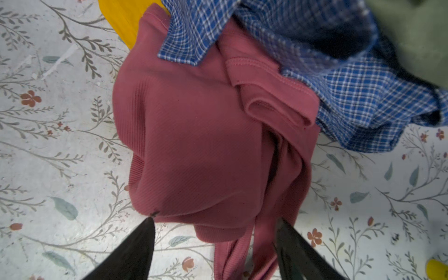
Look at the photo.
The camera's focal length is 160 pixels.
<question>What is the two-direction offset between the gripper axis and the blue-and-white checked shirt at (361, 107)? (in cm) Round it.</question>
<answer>Move the gripper 13 cm right and 5 cm up.</answer>
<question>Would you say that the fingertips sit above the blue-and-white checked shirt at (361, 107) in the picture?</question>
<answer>No.</answer>
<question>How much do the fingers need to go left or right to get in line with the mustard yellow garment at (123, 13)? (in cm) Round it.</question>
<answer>9 cm left, roughly.</answer>
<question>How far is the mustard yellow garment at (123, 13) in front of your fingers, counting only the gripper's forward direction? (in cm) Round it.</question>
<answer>13 cm from the fingertips.</answer>
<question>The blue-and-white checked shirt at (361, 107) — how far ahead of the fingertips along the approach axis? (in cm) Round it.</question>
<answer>Around 7 cm forward.</answer>
